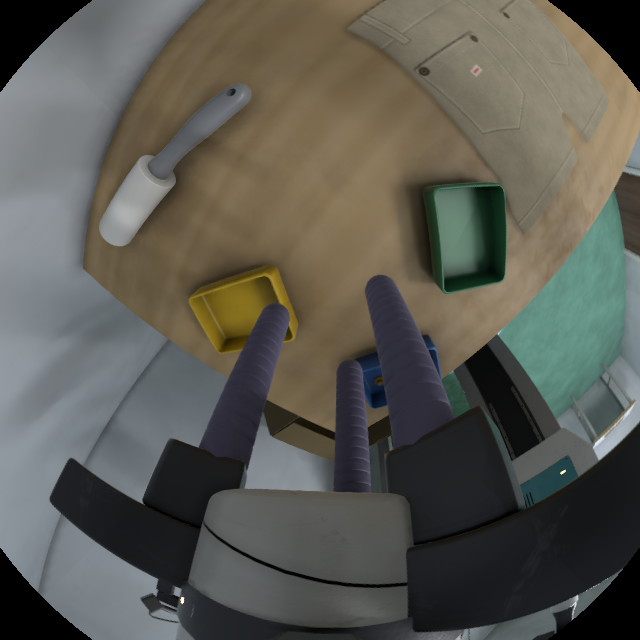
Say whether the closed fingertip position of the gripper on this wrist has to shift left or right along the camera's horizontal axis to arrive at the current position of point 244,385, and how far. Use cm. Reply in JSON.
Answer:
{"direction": "left", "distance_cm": 3.6}

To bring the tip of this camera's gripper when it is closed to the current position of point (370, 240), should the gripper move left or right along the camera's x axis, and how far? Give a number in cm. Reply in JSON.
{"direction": "right", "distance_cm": 4.3}

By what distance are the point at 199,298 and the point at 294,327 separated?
0.406ft

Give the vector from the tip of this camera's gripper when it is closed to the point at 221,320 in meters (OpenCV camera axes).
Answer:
(-0.136, -0.001, 0.147)

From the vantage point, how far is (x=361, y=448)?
0.10 metres

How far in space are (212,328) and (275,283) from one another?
4.49 inches

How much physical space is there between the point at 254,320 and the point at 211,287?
0.07 meters

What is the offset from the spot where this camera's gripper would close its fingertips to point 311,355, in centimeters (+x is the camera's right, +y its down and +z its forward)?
(-2.0, 4.6, 17.3)

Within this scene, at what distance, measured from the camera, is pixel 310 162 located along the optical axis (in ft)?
0.62

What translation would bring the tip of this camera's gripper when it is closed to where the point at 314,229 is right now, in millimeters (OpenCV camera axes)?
(-15, -92, 85)

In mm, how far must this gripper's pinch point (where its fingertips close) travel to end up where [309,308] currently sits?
137

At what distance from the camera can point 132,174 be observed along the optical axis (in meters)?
0.15

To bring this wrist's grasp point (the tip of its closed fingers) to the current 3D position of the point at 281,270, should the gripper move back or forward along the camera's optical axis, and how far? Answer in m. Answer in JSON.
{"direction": "forward", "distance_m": 0.111}

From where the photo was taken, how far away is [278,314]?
4.75 inches

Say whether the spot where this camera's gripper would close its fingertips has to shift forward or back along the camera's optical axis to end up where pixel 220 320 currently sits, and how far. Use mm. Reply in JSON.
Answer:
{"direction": "forward", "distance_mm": 147}

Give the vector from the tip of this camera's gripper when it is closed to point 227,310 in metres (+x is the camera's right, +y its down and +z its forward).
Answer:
(-0.124, -0.013, 0.139)

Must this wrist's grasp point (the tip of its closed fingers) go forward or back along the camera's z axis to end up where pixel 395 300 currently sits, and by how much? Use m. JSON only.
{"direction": "back", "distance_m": 0.049}

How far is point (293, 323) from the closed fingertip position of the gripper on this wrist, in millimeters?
129

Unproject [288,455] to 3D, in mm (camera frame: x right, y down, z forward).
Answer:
(-192, 825, 1270)

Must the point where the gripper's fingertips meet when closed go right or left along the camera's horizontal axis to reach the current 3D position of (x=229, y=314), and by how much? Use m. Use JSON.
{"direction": "left", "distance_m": 0.123}
